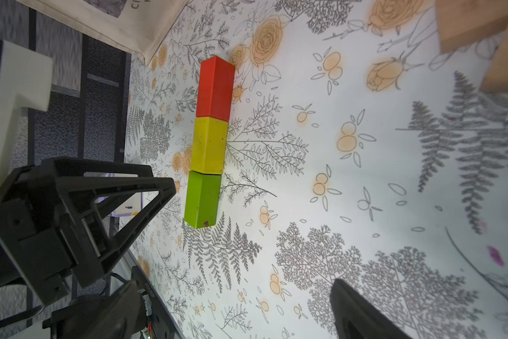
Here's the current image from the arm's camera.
Prompt: For alignment with the red block at (216, 71), would you move the gripper left or right?
Response: left

Prompt: Give the horizontal offset in the image from the fingertips to the yellow block at (210, 128). (Unit: centimetres) Digits only. Count right as positive.
Response: -2.6

Prompt: Estimate the distance between the fingertips and the green block at (204, 184). (Unit: centimetres) Digits only.
Response: 14.5

Prompt: Operator question: how far should I jog the arm left/right and up/down to center on the plain wooden block at (459, 27)? (Unit: centimetres) Digits only. Use signs: + is right and down.
Response: (11.0, -10.6)

